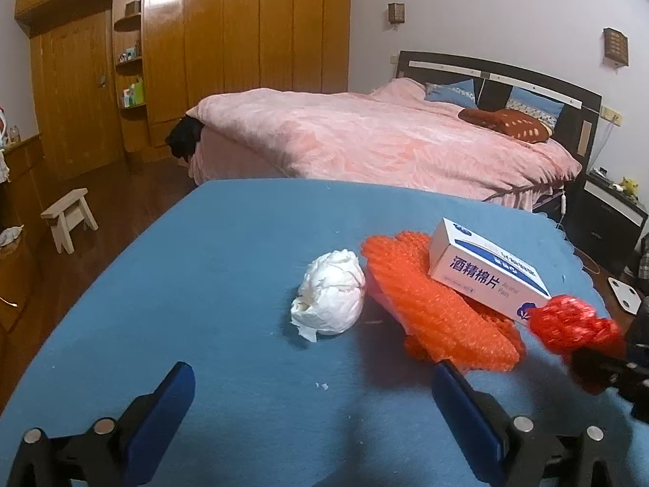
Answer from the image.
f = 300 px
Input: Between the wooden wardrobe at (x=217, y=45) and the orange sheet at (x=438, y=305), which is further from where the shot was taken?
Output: the wooden wardrobe
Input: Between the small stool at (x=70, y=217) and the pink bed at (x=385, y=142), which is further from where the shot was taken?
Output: the small stool
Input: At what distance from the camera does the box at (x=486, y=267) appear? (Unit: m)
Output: 0.180 m
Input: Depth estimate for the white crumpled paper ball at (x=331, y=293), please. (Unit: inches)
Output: 7.2 in
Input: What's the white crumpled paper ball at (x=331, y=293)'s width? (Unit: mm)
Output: 44 mm
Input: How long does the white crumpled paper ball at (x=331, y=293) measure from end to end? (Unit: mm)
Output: 65 mm
